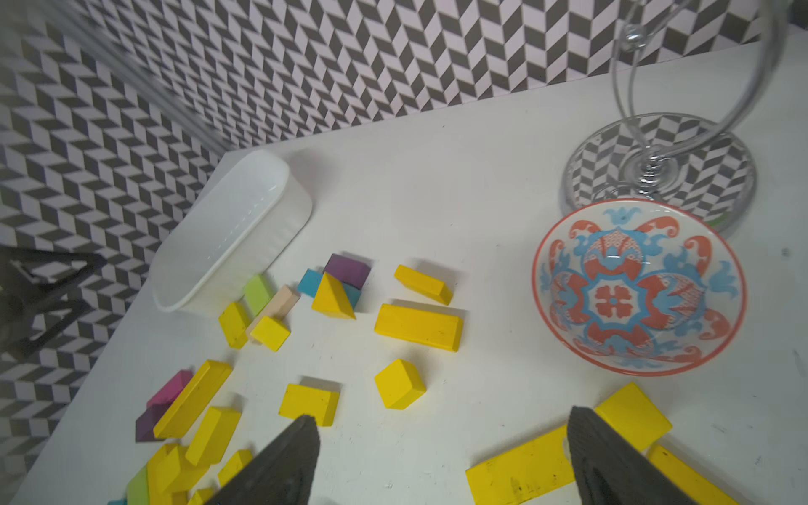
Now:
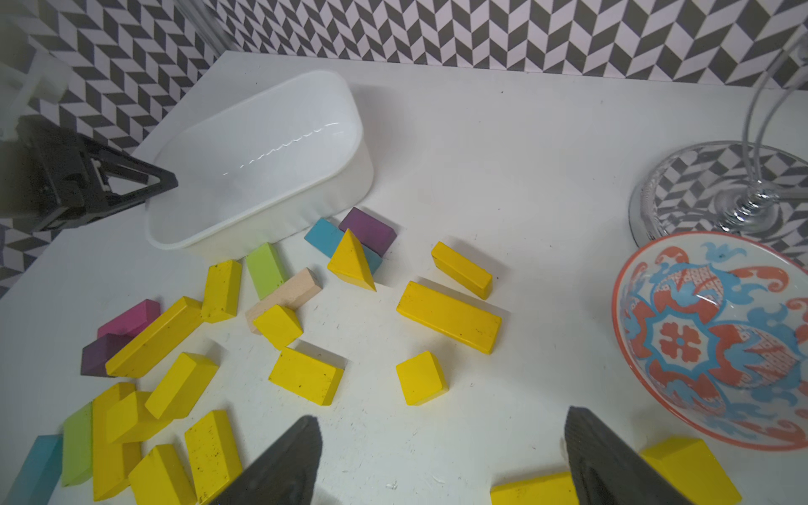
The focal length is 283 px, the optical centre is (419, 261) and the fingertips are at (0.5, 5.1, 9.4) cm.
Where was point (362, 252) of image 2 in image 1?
[341, 289]
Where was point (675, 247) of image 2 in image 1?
[582, 220]
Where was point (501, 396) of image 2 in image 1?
[470, 385]
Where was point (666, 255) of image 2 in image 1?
[578, 229]
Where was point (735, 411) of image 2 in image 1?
[659, 350]
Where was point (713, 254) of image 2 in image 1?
[616, 218]
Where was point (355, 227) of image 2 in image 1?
[334, 270]
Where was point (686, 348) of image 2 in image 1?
[619, 305]
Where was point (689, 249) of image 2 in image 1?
[595, 219]
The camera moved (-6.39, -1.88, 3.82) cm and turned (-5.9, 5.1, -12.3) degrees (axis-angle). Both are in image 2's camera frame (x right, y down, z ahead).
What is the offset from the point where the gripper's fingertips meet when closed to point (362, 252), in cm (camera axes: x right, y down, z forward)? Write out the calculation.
Same point in image 1: (341, 289)
Lens distortion: small
Corrected for the turn = (341, 289) rotated by (5.9, -5.1, 12.3) degrees = (312, 240)
Disparity in x = 312 - 362 = -50 px
Pixels from centre = 312 - 419 = -107 px
Depth = (focal length · move right - pixels from centre · move ahead) / disparity = (283 · (-6.39) - (-107) · 3.82) / (-50) = (-1808.37 - (-408.74)) / (-50) = -1399.63 / (-50) = 28.0 cm
Right of the camera = (x - centre x) · depth / focal length = (362 - 419) · 28.0 / 283 = -5.6 cm
Down from the camera = (y - centre y) · depth / focal length = (252 - 261) · 28.0 / 283 = -0.9 cm
Offset = (right, down, depth) - fingertips = (-5.6, -0.9, 28.0) - (0.5, 5.1, 9.4) = (-6.1, -6.0, 18.6) cm
Is that point where the fingertips would close? no
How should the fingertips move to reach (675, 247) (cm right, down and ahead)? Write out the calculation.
Same point in image 1: (582, 220)
Lens distortion: small
Corrected for the turn = (582, 220) rotated by (5.9, -5.1, 12.3) degrees = (560, 225)
Disparity in x = 560 - 675 = -115 px
Pixels from centre = 560 - 419 = 141 px
Depth = (focal length · move right - pixels from centre · move ahead) / disparity = (283 · (-6.39) - 141 · 3.82) / (-115) = (-1808.37 - 538.62) / (-115) = -2346.99 / (-115) = 20.4 cm
Right of the camera = (x - centre x) · depth / focal length = (675 - 419) · 20.4 / 283 = 18.5 cm
Down from the camera = (y - centre y) · depth / focal length = (247 - 261) · 20.4 / 283 = -1.0 cm
Offset = (right, down, depth) - fingertips = (18.5, -1.0, 20.4) - (0.5, 5.1, 9.4) = (18.0, -6.1, 11.0) cm
Is that point where the fingertips would close? no
